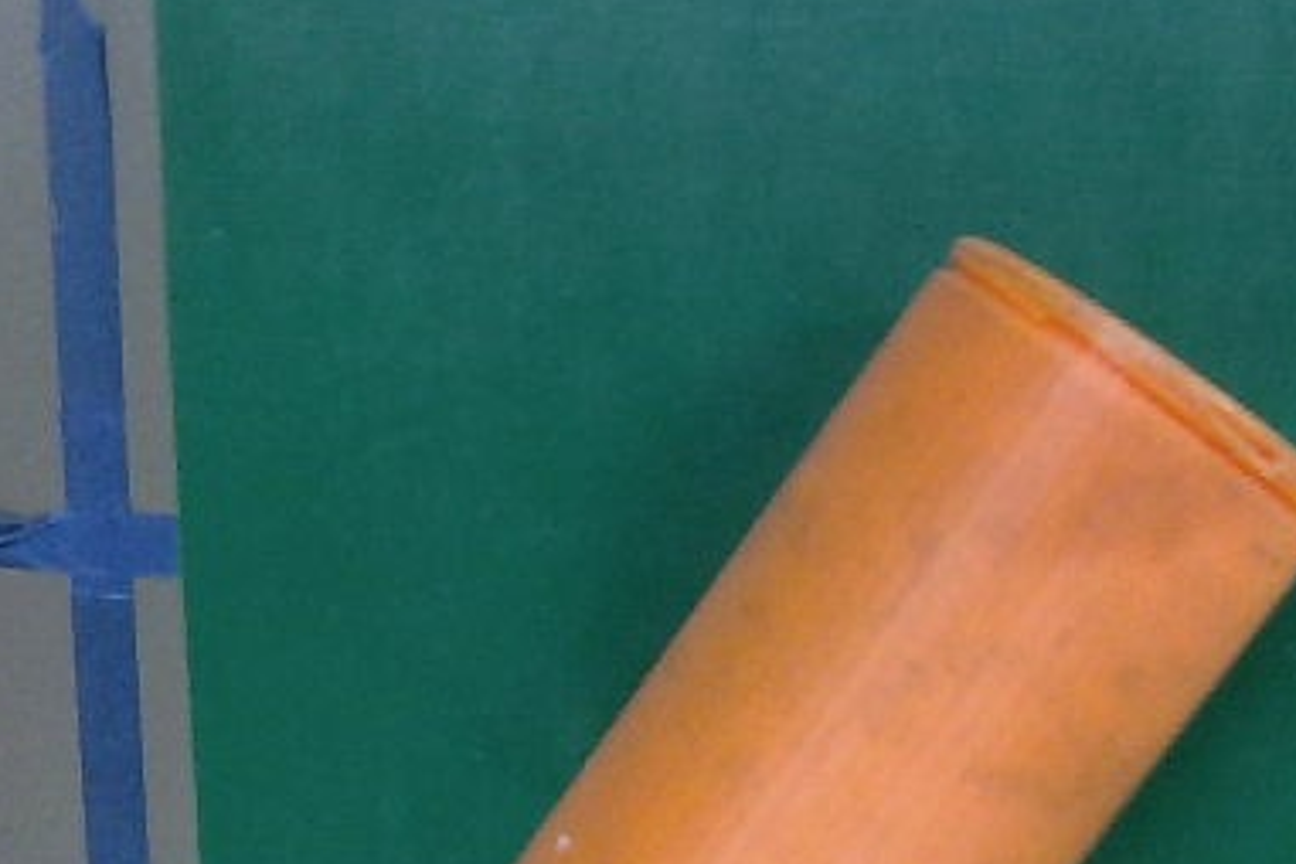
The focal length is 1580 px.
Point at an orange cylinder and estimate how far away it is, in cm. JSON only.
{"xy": [1028, 542], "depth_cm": 13.5}
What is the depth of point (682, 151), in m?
0.168
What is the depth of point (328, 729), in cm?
17.9
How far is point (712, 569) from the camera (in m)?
0.176
